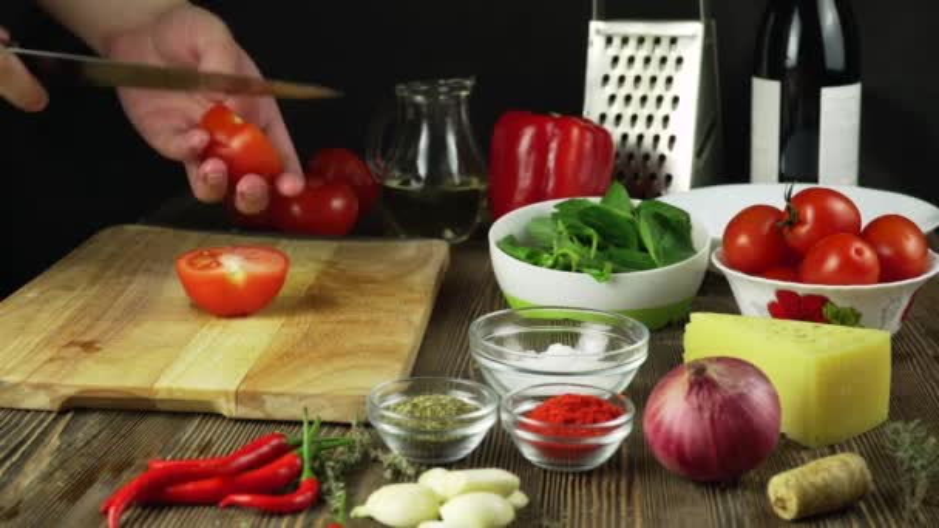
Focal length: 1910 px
### I need the actual distance from the white bowl of green leaves @ x=601, y=257 to the white bowl of cherry tomatoes @ x=823, y=261, not the on-screen one. Report lengths in cm.
14.0

### Check: the block of cheese nearer than 200 centimeters to camera? Reply YES or NO.
YES

### What's the camera depth reading for the white bowl of green leaves @ x=601, y=257, in cm?
118.3

### At what distance from the camera does pixel x=884, y=260 appear, in cm?
113.8

### how far away is the knife from the camera in this shot
Report lengths in cm.
122.2

### Compute the depth of the white bowl of cherry tomatoes @ x=823, y=261 in camera coordinates. Report lengths in cm.
112.2

